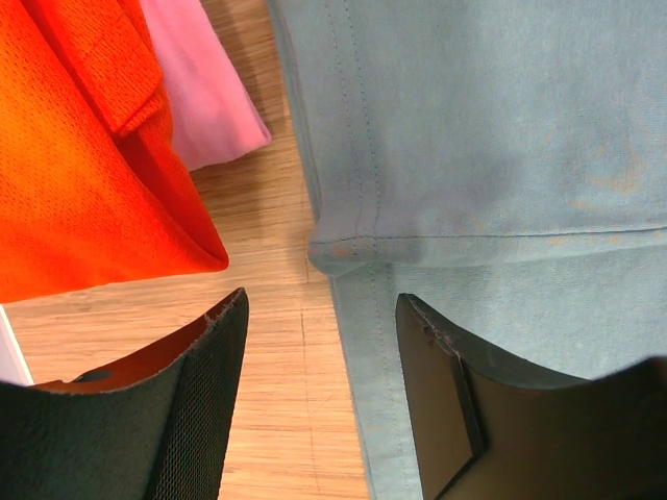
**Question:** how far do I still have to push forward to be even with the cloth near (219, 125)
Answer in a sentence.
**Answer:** The gripper's remaining advance to be level with the cloth near (219, 125) is 4.6cm.

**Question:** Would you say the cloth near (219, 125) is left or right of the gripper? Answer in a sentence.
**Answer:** Relative to the gripper, the cloth near (219, 125) is on the left.

